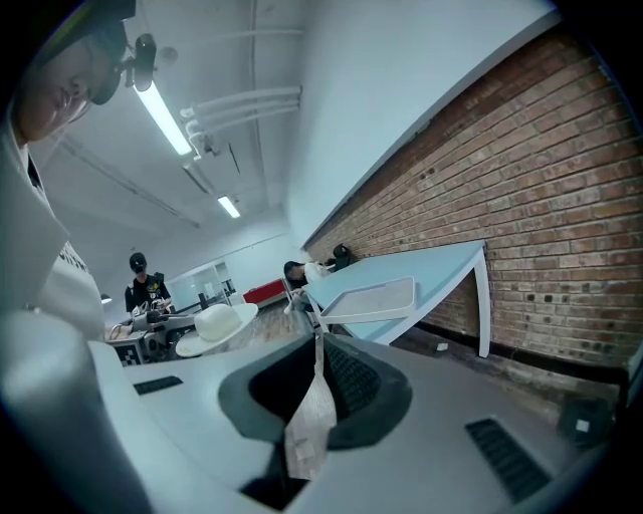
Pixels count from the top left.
Q1. Range to the spot at (393, 195)? Answer in a sentence.
A1. The spot at (393, 195) sits 1.04 m from the camera.

Q2. Range to the spot at (291, 206)? Answer in a sentence.
A2. The spot at (291, 206) sits 3.54 m from the camera.

Q3. Range to the spot at (377, 233)? Answer in a sentence.
A3. The spot at (377, 233) sits 1.39 m from the camera.

Q4. Range to the spot at (402, 149)? Answer in a sentence.
A4. The spot at (402, 149) sits 0.79 m from the camera.

Q5. Range to the spot at (374, 127)? Answer in a sentence.
A5. The spot at (374, 127) sits 0.76 m from the camera.

